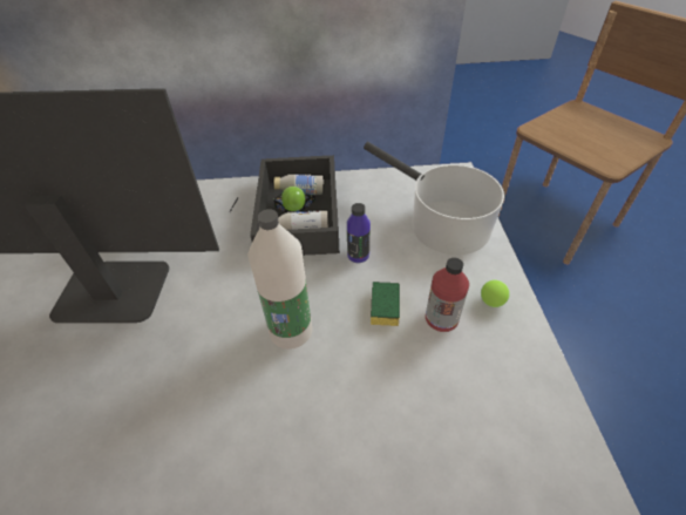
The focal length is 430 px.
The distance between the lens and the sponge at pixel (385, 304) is 87.1 cm.
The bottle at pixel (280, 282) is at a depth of 69.5 cm.
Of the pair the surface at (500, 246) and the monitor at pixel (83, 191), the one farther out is the surface at (500, 246).
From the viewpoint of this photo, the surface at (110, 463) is 70.8 cm away.
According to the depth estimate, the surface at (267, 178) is 118.4 cm from the camera.
